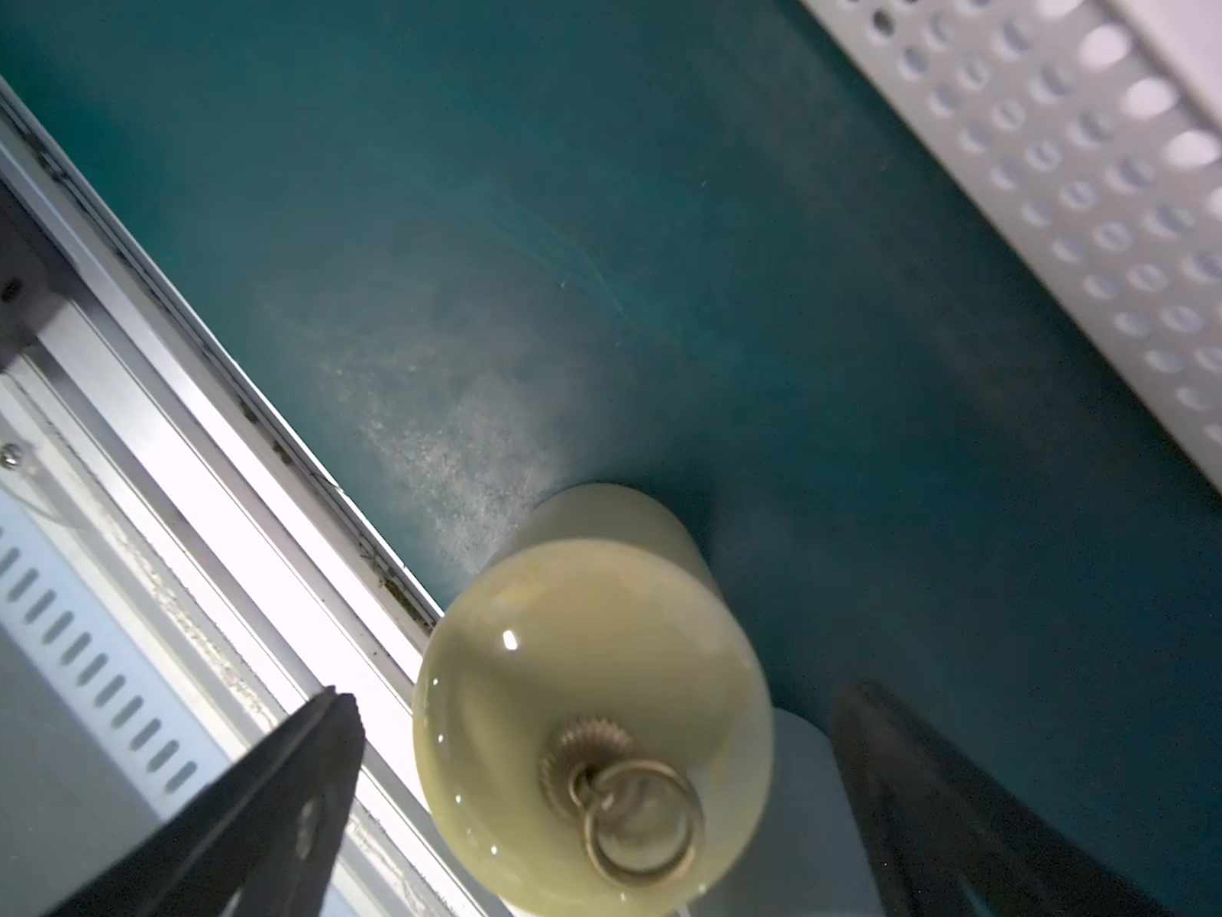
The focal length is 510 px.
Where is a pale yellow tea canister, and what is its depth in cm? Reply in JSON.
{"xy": [593, 637], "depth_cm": 10.7}
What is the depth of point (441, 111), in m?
0.194
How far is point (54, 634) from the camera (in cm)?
21.1
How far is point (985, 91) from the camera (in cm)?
15.6
